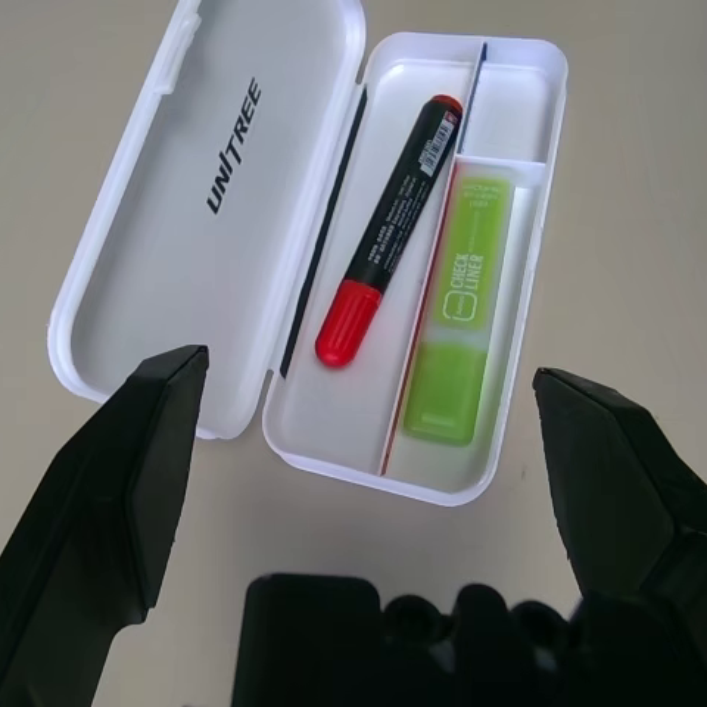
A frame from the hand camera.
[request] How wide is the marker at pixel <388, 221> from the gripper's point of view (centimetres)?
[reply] 1.6 cm.
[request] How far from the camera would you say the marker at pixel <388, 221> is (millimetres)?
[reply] 233 mm.
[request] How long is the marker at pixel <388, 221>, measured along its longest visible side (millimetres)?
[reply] 126 mm.
